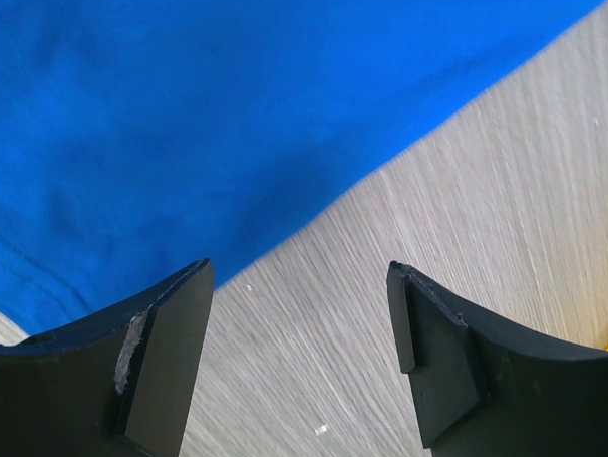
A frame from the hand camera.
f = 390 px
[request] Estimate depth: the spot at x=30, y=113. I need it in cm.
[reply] That's 13.9 centimeters.
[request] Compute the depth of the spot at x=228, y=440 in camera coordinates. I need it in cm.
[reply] It's about 21.5 centimeters away.
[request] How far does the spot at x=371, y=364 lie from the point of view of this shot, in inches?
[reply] Close to 9.6 inches.
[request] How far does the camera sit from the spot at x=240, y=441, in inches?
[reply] 8.6 inches from the camera.
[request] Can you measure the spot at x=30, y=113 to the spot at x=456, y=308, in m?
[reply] They're about 0.154 meters apart.
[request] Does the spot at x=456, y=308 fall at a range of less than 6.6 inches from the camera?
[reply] Yes
